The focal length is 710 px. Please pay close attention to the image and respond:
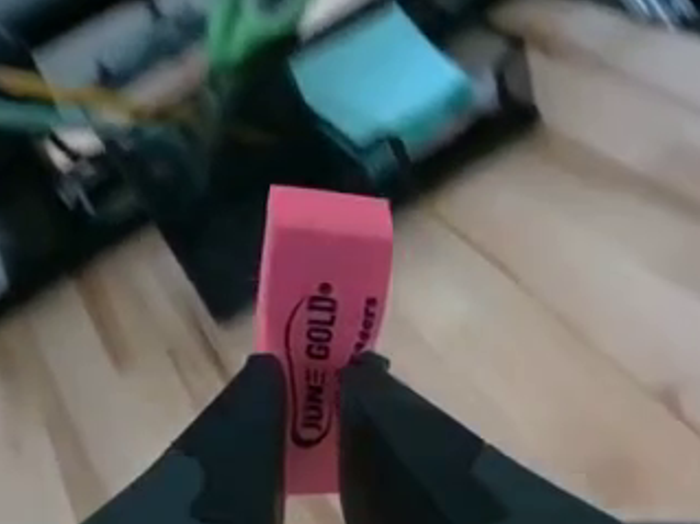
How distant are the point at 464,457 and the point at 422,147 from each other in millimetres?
322

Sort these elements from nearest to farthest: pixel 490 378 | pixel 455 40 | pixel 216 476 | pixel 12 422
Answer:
1. pixel 216 476
2. pixel 490 378
3. pixel 12 422
4. pixel 455 40

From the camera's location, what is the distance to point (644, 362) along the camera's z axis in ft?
0.959

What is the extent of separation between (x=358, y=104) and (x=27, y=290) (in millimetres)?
226

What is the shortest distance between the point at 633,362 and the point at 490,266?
0.077m

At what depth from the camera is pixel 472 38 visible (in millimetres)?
478

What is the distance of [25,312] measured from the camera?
0.410 meters

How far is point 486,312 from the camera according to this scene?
327mm

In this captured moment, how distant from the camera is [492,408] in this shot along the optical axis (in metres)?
0.294

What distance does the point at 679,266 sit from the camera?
319mm

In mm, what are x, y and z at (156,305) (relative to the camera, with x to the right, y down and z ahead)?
(-107, 24, 383)

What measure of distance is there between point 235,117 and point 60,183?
0.121 m

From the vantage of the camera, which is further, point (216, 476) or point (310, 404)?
point (310, 404)

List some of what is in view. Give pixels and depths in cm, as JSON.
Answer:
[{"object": "pink eraser", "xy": [321, 329], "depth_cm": 10.1}]

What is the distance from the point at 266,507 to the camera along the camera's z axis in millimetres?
67

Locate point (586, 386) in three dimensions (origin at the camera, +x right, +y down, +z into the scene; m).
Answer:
(0.089, 0.048, 0.290)

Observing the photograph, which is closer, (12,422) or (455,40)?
(12,422)

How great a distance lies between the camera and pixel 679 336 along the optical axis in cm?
29.6
